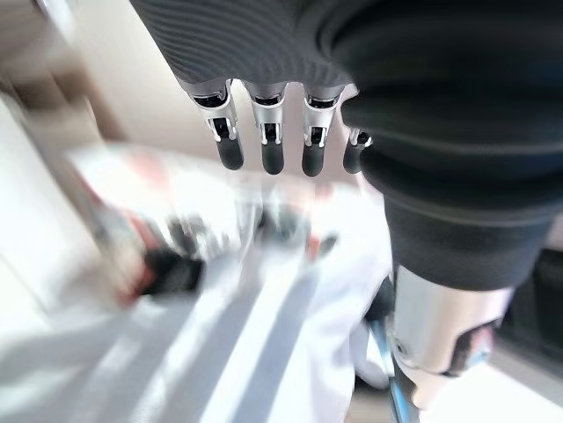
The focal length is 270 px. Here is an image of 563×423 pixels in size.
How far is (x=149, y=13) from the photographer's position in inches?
2.66

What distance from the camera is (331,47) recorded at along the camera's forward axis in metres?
0.060

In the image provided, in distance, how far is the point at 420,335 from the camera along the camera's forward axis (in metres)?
0.086

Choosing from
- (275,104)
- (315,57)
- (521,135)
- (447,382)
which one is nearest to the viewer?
(521,135)

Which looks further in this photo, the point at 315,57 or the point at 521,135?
the point at 315,57

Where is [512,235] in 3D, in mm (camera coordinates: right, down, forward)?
(49, 2, 61)

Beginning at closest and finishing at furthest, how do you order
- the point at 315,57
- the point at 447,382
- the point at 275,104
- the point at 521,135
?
the point at 521,135 < the point at 315,57 < the point at 447,382 < the point at 275,104

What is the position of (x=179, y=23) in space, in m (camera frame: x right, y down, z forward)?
(-0.027, -0.051, 0.069)

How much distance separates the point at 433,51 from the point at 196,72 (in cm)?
7.2

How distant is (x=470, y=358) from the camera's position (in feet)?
0.273

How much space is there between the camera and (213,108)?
0.136 m

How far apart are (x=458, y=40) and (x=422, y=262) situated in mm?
50

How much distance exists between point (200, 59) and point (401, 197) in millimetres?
70

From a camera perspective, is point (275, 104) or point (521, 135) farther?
point (275, 104)

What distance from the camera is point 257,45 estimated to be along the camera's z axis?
0.070m

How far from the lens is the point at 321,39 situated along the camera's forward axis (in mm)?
60

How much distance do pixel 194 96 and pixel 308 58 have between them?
0.068 meters

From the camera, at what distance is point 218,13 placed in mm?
63

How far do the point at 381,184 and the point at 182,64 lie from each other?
0.071 meters

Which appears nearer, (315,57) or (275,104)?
(315,57)

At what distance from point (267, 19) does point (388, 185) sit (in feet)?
0.152

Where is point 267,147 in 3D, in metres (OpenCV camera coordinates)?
(-0.013, -0.053, 0.182)

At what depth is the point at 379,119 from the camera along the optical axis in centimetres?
5.9
